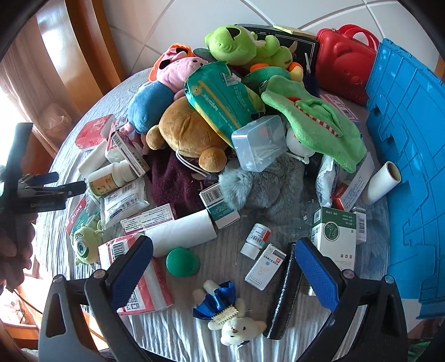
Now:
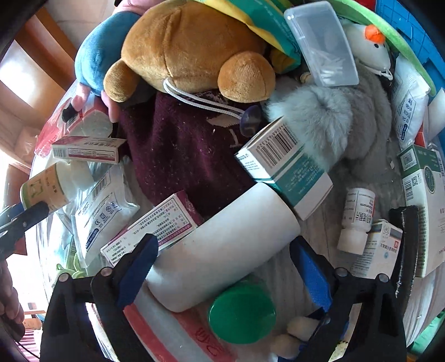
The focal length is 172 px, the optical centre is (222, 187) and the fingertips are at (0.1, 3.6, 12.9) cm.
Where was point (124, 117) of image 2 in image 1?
[152, 156]
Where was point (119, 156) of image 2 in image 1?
[144, 175]
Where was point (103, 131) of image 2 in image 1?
[138, 157]
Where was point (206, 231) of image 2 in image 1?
[174, 223]
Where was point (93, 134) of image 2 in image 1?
[131, 156]
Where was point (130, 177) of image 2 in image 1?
[147, 188]
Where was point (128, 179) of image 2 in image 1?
[146, 188]
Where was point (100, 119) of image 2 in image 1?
[137, 149]
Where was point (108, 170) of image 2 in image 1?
[134, 180]
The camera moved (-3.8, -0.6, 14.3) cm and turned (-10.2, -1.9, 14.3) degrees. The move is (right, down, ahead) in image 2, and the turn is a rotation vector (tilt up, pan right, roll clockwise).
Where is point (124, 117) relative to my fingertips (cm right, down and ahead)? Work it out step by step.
In image 1: (152, 156)
Lens distortion: too large to triangulate
Estimated depth: about 13.6 cm
Right of the camera: about -9.4 cm
Down from the camera: about -6.7 cm
Offset = (right, down, depth) - fingertips = (-9.4, -6.7, 13.6) - (0.1, 3.6, 12.9) = (-9.5, -10.3, 0.7) cm
Would the fingertips close on that exact spot? no
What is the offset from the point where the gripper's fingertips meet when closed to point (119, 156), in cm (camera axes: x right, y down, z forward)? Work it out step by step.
In image 1: (144, 175)
Lens distortion: too large to triangulate
Estimated depth: about 13.5 cm
Right of the camera: about -9.4 cm
Down from the camera: about -2.8 cm
Offset = (right, down, depth) - fingertips = (-9.4, -2.8, 13.5) - (0.1, 3.6, 12.9) = (-9.5, -6.4, 0.6) cm
Would the fingertips close on that exact spot? no
